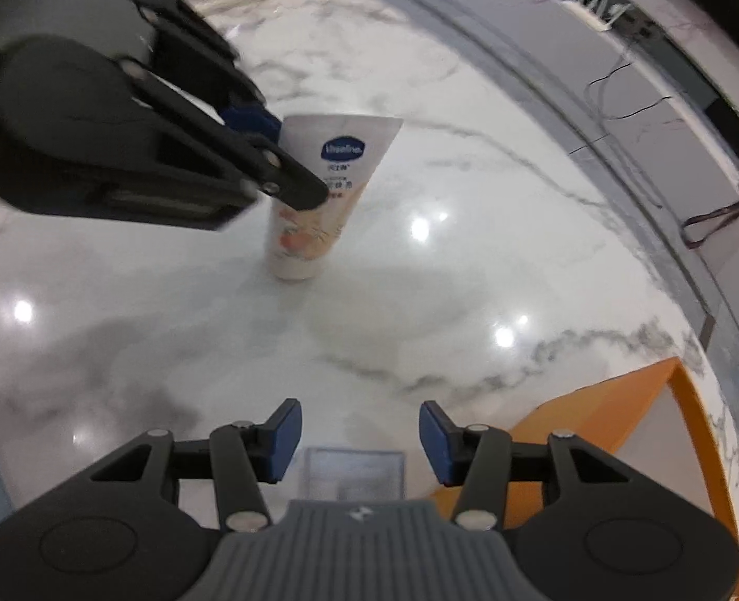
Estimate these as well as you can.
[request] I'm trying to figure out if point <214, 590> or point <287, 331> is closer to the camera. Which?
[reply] Pretty sure it's point <214, 590>.
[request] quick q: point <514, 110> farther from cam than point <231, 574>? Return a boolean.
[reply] true
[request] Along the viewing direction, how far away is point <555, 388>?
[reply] The camera is 253 millimeters from point <555, 388>.
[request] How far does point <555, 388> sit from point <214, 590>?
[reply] My estimate is 268 millimeters.
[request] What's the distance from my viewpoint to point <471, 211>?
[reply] The depth is 296 millimeters.
